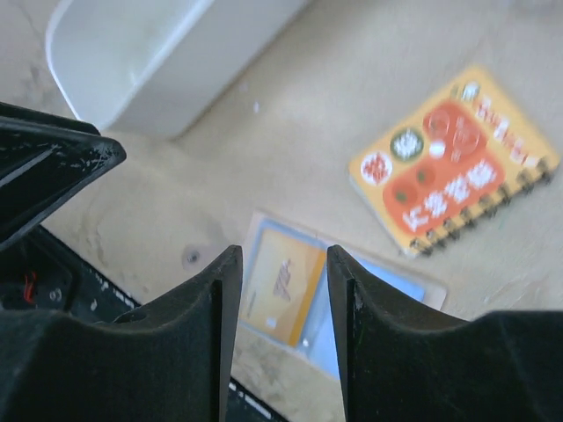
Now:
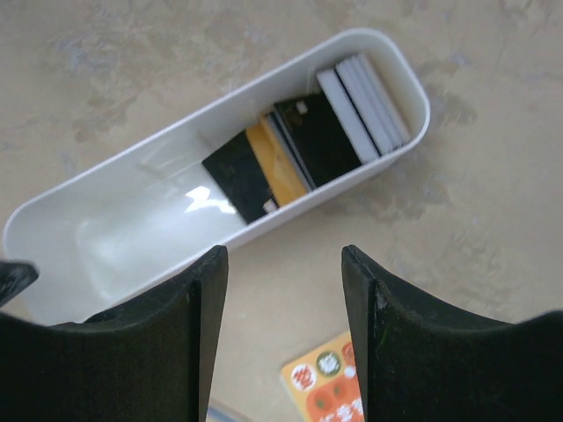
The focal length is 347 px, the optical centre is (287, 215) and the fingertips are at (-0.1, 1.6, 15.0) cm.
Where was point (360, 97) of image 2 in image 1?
out of view
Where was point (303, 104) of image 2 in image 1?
out of view
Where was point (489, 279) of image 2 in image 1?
out of view
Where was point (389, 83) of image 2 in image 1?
out of view
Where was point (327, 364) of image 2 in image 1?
[405, 146]
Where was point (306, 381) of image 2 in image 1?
[380, 172]
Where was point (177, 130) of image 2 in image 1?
out of view
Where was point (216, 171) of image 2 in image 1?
out of view
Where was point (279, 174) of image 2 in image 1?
out of view
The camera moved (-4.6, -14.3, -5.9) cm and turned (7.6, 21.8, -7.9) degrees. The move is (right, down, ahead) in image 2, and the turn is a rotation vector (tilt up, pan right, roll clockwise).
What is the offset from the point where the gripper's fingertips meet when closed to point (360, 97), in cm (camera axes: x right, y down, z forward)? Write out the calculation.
In image 1: out of view, so can't triangulate
Depth by eye ≈ 27.9 cm
Right of the camera ≈ 6.0 cm
Down from the camera ≈ -9.6 cm
From the fingertips = (right, down, depth) - fingertips = (6.0, -9.6, 27.9) - (-0.1, 1.6, 15.0) = (6.1, -11.2, 12.9) cm
If I closed now, would that point be between the fingertips? no
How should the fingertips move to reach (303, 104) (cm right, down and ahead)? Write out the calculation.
In image 1: out of view, so can't triangulate
Depth by eye ≈ 31.5 cm
Right of the camera = (x - centre x) × depth / focal length = (303 - 287) × 31.5 / 347 = 1.5 cm
Down from the camera = (y - centre y) × depth / focal length = (104 - 215) × 31.5 / 347 = -10.1 cm
From the fingertips = (right, down, depth) - fingertips = (1.5, -10.1, 31.5) - (-0.1, 1.6, 15.0) = (1.6, -11.7, 16.5) cm
If I closed now, would that point be between the fingertips? no
